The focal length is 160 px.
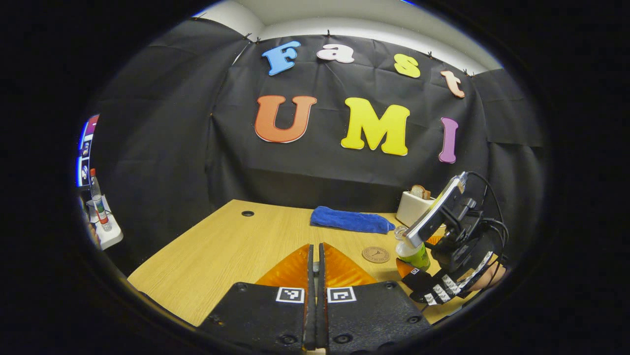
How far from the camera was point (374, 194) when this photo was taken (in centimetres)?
70.5

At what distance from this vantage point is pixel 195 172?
625 millimetres

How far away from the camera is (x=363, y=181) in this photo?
0.693 metres

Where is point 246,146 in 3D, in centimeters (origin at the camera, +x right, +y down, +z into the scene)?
(-33.1, -19.0, 70.3)

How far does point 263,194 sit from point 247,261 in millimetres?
457

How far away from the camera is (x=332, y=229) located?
553mm

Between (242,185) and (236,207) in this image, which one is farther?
(242,185)

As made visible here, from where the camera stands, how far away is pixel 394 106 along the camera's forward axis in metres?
0.646

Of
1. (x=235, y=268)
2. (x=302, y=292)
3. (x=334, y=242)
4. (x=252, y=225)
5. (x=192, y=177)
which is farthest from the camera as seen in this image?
(x=192, y=177)

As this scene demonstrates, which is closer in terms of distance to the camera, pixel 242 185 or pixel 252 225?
pixel 252 225

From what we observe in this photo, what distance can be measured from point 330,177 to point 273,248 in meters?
0.427

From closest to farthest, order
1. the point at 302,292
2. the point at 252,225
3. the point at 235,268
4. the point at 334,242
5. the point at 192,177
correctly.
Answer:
the point at 302,292 < the point at 235,268 < the point at 334,242 < the point at 252,225 < the point at 192,177

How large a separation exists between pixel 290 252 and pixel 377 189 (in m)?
0.510

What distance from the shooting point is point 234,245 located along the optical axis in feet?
1.182

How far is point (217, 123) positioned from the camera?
669mm

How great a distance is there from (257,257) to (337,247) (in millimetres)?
237

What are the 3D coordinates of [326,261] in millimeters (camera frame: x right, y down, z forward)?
(9, 72, 109)

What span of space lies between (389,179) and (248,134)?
72.7 cm

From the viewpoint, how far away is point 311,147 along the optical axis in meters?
0.701

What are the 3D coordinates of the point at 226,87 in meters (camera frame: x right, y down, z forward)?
(-0.516, -0.615, 0.657)

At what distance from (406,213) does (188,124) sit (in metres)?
1.127

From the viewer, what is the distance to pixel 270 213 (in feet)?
2.065

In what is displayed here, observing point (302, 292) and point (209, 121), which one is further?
point (209, 121)
